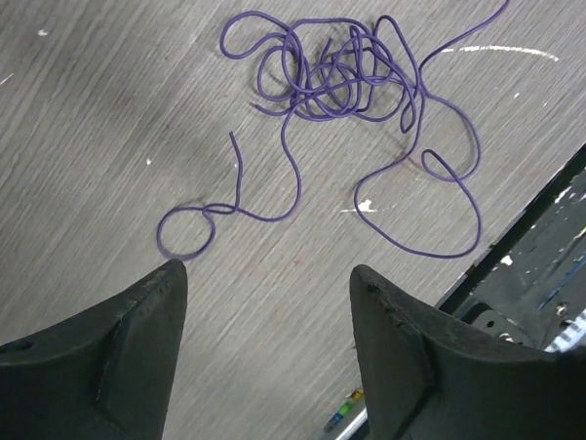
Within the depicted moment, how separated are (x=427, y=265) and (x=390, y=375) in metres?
0.207

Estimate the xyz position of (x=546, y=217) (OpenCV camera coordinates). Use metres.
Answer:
(0.178, -0.002, 0.302)

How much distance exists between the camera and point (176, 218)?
23.1cm

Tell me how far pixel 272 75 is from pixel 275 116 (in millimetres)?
21

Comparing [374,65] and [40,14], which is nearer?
[40,14]

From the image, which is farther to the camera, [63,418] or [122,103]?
[122,103]

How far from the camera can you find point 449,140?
25.8cm

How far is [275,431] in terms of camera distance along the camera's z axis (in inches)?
12.36

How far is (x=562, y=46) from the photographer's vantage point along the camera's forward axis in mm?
254

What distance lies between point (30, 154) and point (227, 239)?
0.360ft

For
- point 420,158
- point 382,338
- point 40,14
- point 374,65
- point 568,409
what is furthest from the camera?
point 420,158

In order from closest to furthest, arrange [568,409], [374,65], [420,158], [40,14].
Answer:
[568,409]
[40,14]
[374,65]
[420,158]

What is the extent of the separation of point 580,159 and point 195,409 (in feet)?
1.028

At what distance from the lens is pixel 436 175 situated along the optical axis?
0.255 m

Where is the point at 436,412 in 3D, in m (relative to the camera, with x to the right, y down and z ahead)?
(0.024, 0.032, 0.070)

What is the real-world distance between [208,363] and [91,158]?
0.149m

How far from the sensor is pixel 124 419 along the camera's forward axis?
0.276ft

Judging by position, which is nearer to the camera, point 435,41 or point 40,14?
point 40,14

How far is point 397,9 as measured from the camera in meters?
0.220

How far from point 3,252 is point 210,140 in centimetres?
12.3

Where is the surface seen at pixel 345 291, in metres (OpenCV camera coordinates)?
(0.034, 0.047, 0.281)

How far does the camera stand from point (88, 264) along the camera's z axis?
0.745 ft

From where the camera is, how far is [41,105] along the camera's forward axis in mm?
192
